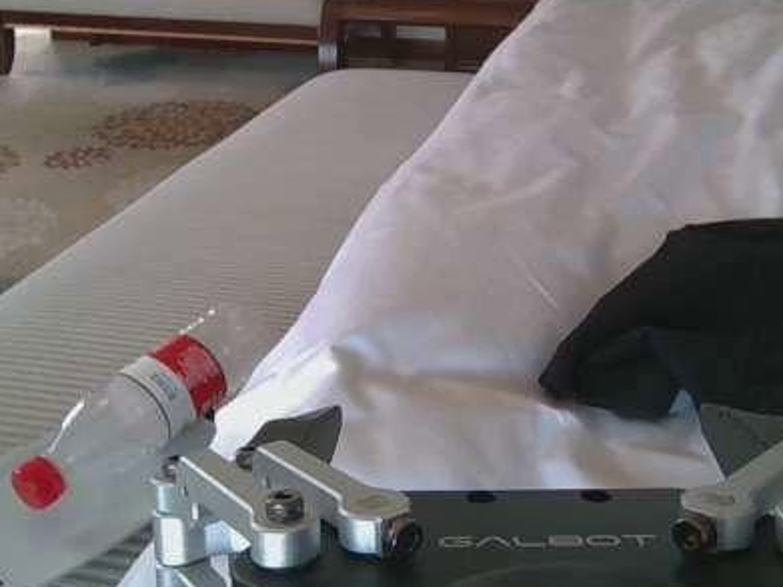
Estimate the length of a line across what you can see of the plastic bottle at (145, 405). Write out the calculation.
Actual span ≈ 21.4 cm
Opposite edges: (21, 498), (259, 322)
Span in pixels = √((259 − 21)² + (498 − 322)²) = 296 px
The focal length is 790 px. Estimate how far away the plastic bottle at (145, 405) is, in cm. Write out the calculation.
Distance from the camera = focal length × actual span ÷ span in pixels = 790 × 21.4 ÷ 296 = 57.1 cm
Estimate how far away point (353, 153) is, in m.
1.204
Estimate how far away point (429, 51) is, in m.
3.679
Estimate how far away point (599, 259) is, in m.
0.496
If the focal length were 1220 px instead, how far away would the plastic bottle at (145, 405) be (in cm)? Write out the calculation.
Distance from the camera = focal length × actual span ÷ span in pixels = 1220 × 21.4 ÷ 296 = 88.2 cm
